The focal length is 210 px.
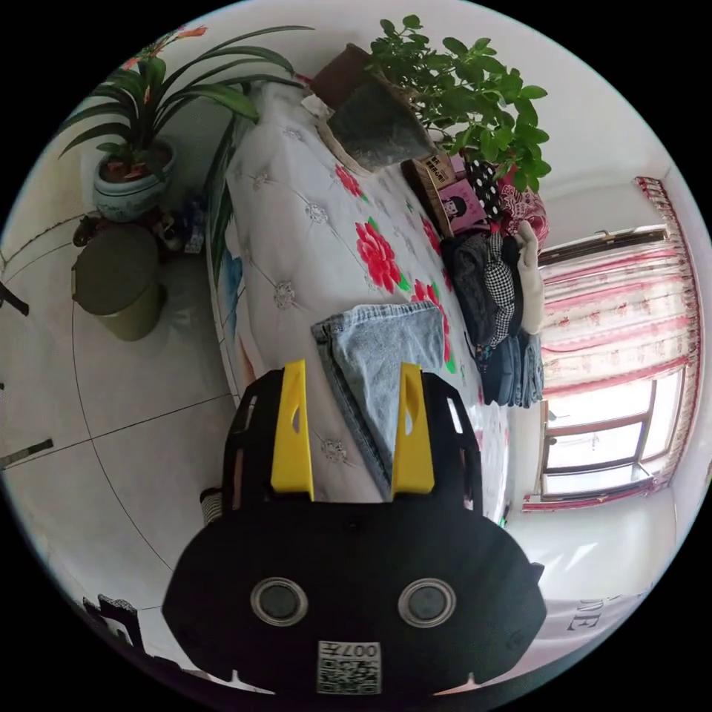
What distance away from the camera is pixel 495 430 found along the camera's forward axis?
111.4 centimetres

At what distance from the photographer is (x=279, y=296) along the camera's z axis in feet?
0.792

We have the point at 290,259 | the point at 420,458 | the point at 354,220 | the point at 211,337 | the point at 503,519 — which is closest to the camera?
the point at 420,458

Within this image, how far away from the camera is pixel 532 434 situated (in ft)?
5.950

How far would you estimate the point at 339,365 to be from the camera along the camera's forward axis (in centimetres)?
22.1

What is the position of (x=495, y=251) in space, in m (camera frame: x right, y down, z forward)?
(0.509, -0.413, 0.616)

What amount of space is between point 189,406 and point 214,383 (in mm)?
164

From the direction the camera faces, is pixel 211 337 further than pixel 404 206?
Yes

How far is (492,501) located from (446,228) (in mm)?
1673

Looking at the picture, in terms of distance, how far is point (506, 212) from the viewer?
764 millimetres

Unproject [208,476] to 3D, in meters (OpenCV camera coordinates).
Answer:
(-0.689, 0.524, 0.714)

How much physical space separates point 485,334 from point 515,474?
2.514 metres

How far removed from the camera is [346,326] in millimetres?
223

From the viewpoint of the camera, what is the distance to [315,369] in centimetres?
23.4

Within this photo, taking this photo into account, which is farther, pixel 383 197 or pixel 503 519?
pixel 503 519

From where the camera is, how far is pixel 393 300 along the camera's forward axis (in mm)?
361

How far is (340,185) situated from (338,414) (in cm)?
38.3

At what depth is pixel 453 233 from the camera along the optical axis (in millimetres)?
810

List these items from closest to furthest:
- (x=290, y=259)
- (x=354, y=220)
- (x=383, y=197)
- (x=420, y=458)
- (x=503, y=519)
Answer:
(x=420, y=458)
(x=290, y=259)
(x=354, y=220)
(x=383, y=197)
(x=503, y=519)

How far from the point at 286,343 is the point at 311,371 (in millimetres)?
52

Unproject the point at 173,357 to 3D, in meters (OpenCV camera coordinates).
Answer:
(-0.829, -0.017, 0.714)

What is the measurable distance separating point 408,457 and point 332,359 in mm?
164

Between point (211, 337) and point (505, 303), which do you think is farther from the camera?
point (211, 337)
